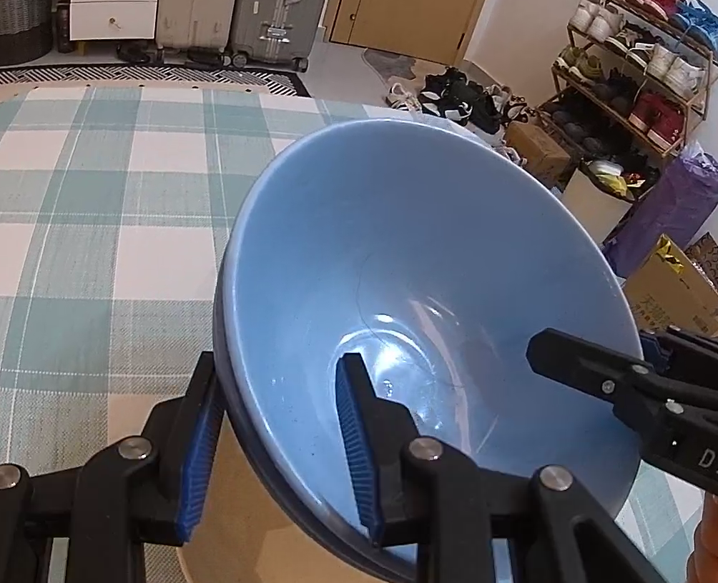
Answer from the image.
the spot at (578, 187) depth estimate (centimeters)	163
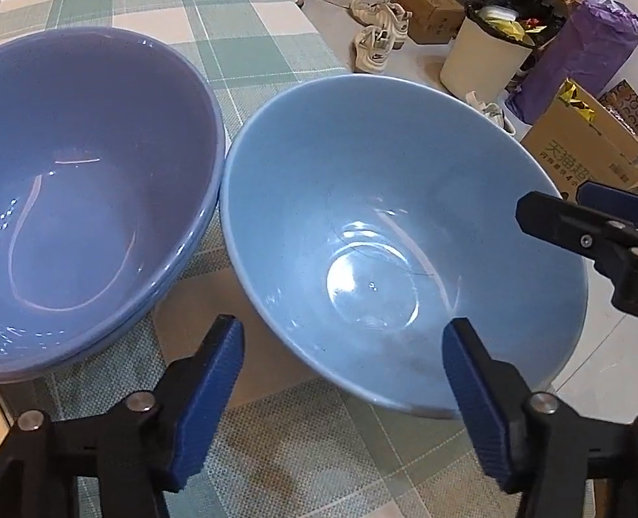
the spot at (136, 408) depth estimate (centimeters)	7
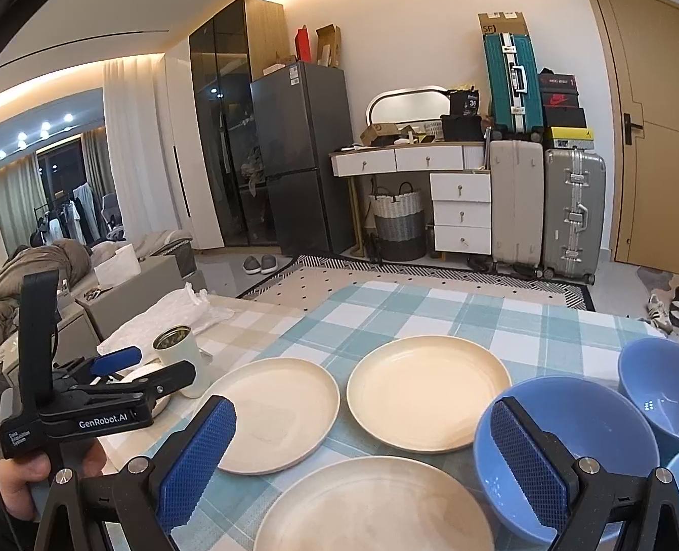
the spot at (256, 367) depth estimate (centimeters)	49
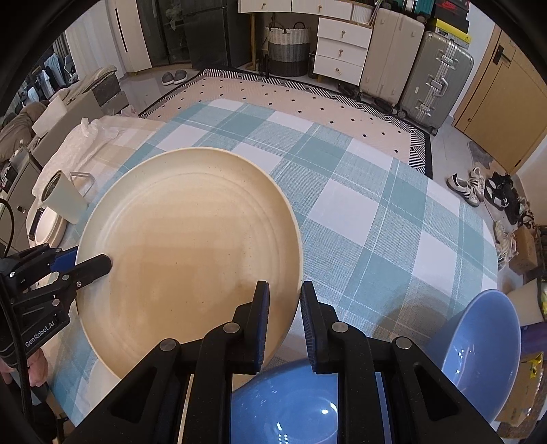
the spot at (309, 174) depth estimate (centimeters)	30
